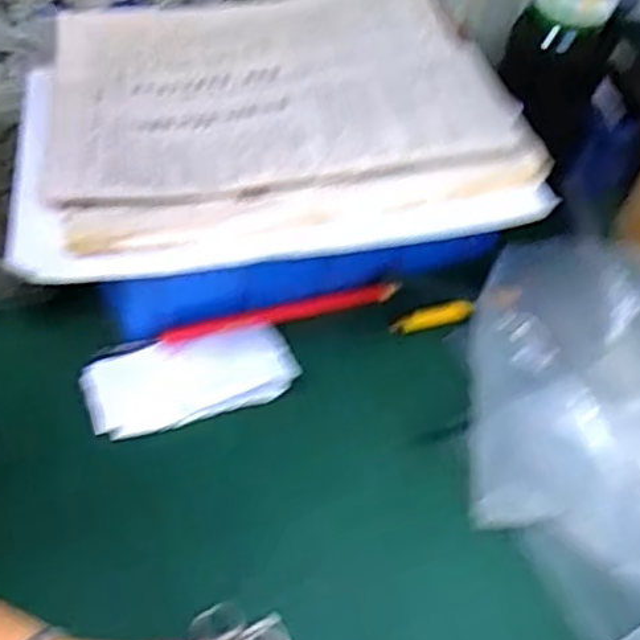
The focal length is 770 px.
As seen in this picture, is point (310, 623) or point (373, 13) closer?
point (310, 623)

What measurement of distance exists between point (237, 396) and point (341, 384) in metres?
0.07

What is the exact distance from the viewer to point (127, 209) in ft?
1.37

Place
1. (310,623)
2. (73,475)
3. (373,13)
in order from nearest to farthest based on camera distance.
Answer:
1. (310,623)
2. (73,475)
3. (373,13)

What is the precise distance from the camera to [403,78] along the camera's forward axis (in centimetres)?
46.3

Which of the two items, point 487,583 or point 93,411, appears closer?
point 487,583

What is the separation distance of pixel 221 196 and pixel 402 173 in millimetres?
104

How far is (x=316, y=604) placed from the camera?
0.39 metres

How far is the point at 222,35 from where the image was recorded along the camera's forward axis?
0.52 meters

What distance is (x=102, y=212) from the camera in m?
0.42

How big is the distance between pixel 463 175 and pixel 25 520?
11.90 inches

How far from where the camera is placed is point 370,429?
460 millimetres

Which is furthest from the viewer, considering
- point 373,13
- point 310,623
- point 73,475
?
point 373,13

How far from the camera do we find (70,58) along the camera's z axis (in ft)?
1.65

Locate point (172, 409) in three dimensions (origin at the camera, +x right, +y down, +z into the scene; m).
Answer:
(-0.086, 0.052, 0.453)

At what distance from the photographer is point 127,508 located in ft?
1.38

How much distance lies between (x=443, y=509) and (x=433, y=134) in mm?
210

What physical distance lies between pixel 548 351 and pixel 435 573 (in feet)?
0.50

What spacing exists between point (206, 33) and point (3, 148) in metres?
0.16

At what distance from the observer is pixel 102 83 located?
493 mm

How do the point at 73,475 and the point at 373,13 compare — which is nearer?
the point at 73,475

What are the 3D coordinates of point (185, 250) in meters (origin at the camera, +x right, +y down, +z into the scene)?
(-0.071, -0.037, 0.405)

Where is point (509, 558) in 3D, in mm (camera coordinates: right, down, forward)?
(101, 127, 419)
